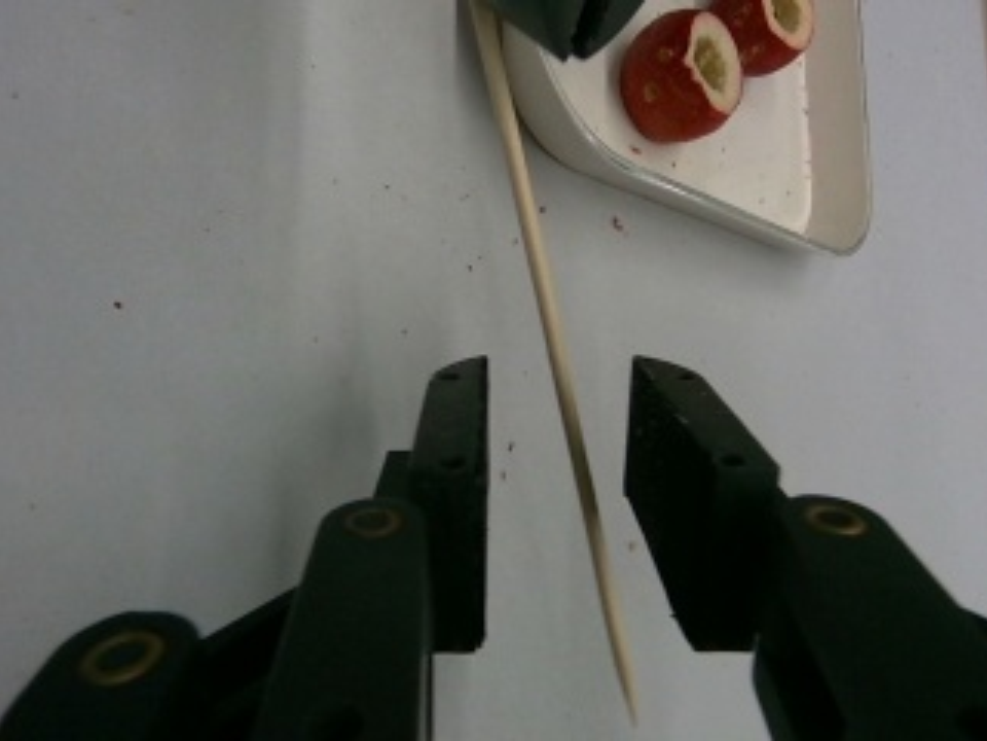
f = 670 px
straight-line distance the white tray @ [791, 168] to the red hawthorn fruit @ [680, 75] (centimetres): 8.5
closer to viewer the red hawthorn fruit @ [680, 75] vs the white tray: red hawthorn fruit
